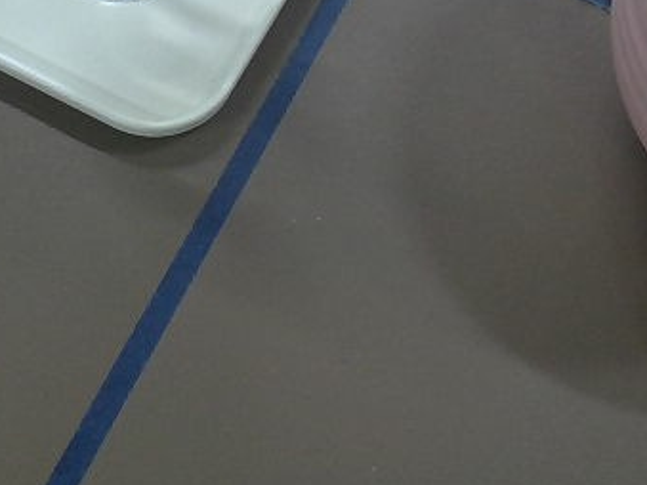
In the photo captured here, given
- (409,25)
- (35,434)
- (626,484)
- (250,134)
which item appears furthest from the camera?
(409,25)

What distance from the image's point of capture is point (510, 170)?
35.5cm

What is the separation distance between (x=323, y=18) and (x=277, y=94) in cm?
4.2

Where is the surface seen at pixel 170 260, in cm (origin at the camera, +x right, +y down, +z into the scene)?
(-5.6, 0.7, 32.2)

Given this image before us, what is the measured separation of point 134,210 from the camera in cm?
32.6

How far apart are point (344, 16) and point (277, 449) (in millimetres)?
179

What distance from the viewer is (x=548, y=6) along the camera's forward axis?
38.6 centimetres

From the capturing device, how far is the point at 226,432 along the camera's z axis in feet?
1.00

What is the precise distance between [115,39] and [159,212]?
76 mm

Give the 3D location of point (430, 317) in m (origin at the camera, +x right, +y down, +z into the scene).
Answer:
(0.039, 0.028, 0.329)

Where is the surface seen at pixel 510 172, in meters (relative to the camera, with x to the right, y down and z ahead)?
(0.074, -0.028, 0.355)

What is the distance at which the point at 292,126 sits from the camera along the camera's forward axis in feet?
1.14

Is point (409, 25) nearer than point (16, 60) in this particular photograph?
No

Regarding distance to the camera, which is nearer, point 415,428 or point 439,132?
point 415,428

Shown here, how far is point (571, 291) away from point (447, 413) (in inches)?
2.73

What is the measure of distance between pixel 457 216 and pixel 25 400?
0.562 ft

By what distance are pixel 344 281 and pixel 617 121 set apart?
136 millimetres

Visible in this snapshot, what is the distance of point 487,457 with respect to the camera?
0.31 meters

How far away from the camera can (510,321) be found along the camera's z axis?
1.092 ft

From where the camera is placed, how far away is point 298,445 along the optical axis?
0.31 metres

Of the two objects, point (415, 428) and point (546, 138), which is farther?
point (546, 138)

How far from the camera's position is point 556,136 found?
364 millimetres

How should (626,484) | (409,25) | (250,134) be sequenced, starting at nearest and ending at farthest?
(626,484)
(250,134)
(409,25)
